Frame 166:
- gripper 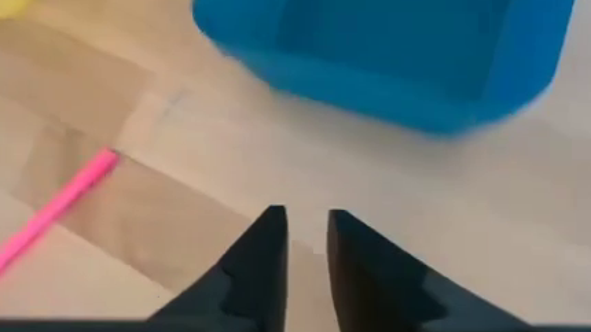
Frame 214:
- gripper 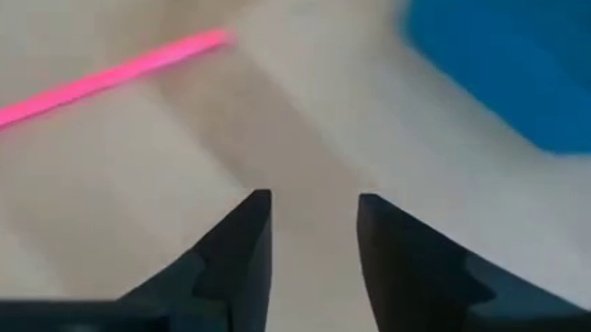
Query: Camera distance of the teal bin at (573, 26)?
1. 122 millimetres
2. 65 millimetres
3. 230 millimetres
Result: 3.
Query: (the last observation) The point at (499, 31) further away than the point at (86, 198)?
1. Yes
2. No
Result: 2.
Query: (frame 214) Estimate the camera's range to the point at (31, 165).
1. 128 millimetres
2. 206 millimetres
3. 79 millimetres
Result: 2.
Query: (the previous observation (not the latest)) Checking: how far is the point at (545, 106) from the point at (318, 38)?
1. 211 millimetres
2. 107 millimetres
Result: 2.
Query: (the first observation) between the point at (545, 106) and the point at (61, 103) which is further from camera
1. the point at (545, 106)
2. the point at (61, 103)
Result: 2.
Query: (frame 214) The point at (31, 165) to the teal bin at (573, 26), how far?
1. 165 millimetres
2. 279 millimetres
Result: 2.
